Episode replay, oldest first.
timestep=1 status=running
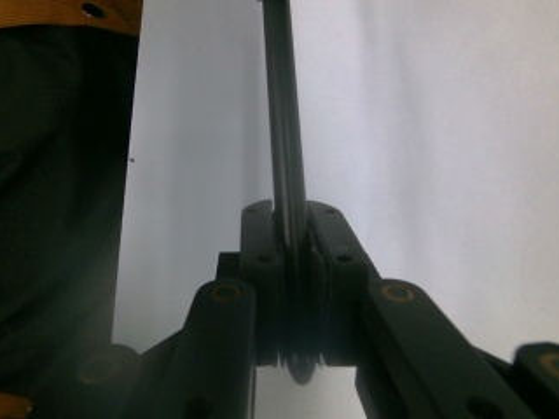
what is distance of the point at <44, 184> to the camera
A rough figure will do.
0.20 meters.

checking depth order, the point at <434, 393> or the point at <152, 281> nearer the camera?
The point at <434, 393>.

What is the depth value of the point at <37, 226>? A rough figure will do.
0.21 meters.

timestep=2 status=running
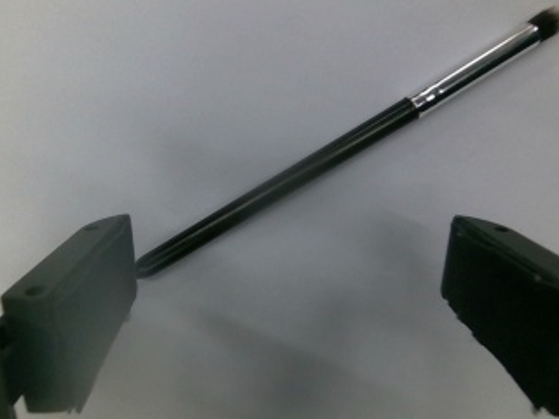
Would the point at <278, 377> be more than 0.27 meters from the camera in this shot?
No.

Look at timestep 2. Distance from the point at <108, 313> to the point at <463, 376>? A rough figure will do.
0.12 meters.

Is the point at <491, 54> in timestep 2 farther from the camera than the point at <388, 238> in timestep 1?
No.

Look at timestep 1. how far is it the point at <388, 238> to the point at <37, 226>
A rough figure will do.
0.19 meters.

